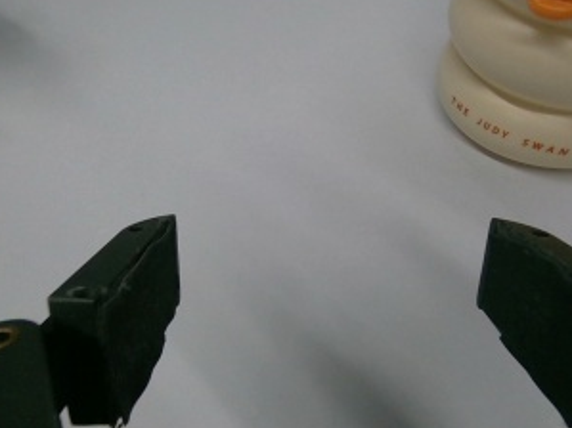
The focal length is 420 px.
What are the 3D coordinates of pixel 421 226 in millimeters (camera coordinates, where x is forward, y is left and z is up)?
(176, -58, -5)

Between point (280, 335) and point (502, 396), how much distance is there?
0.08 meters

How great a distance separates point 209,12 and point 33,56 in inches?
5.20

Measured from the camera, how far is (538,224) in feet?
0.56

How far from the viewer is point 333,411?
14.2 cm

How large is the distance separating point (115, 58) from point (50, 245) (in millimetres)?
147

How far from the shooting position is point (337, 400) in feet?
0.47

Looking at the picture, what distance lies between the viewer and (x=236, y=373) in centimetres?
15.3

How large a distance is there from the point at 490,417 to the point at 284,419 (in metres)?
0.07

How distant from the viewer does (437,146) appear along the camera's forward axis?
199 mm

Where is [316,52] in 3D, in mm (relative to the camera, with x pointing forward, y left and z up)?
(254, -19, 100)

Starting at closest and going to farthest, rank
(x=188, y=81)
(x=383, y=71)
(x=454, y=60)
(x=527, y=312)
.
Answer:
(x=527, y=312)
(x=454, y=60)
(x=383, y=71)
(x=188, y=81)

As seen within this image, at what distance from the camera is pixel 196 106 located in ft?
0.79

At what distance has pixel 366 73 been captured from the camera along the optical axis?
9.29 inches

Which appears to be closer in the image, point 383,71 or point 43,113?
point 383,71

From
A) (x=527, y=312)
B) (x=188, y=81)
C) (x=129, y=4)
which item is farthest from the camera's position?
(x=129, y=4)

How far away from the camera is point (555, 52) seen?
0.455ft

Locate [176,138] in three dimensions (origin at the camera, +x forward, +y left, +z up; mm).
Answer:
(228, 60, 42)

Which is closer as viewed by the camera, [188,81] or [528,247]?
[528,247]

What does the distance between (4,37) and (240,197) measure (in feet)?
0.87

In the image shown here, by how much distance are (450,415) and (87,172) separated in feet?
0.67

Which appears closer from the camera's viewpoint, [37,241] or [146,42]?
[37,241]

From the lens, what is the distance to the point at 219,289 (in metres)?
0.17
